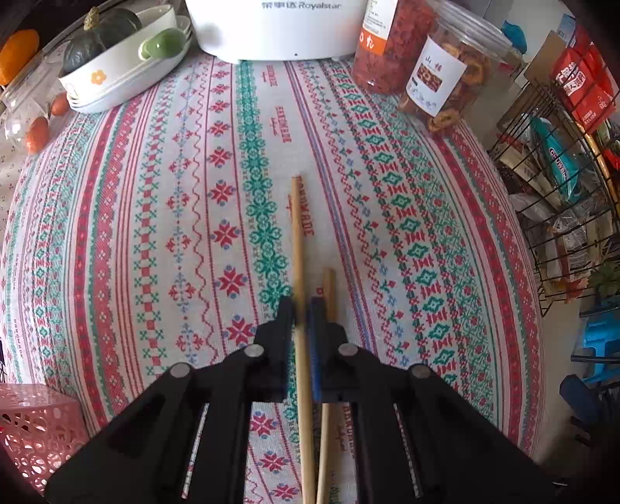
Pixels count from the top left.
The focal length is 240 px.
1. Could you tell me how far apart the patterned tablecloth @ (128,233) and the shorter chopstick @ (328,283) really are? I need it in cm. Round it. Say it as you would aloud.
thirteen centimetres
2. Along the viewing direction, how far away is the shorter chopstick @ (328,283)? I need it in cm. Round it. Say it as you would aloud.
thirteen centimetres
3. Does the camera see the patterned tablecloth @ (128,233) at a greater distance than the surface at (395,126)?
no
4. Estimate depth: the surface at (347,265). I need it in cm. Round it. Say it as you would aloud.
thirteen centimetres
